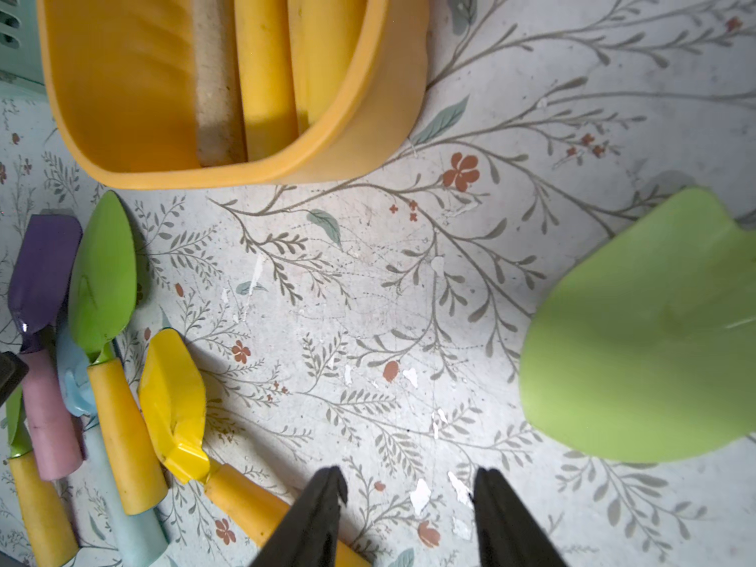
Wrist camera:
Would at least one of these be false in the camera view: 'the green trowel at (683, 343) is right of the gripper', 'the gripper is left of the green trowel'?
a) yes b) no
Answer: b
Suppose the green trowel slid a tiny bit right within the picture. Would its on-screen distance from the yellow plastic toy shovel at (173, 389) grow?
a) yes b) no
Answer: a
If someone wrongly assumed the yellow plastic toy shovel and the green trowel were equally far from the camera, would they underestimate or overestimate how big the green trowel is compared with the yellow plastic toy shovel?
a) overestimate b) underestimate
Answer: a
With x increasing rightward, is the step dx from the image centre to the yellow plastic toy shovel positive?
a) yes b) no
Answer: b
Suppose a radar at the camera lens pinged once. Would the echo off the green trowel arrive after the echo off the yellow plastic toy shovel?
a) no b) yes
Answer: a
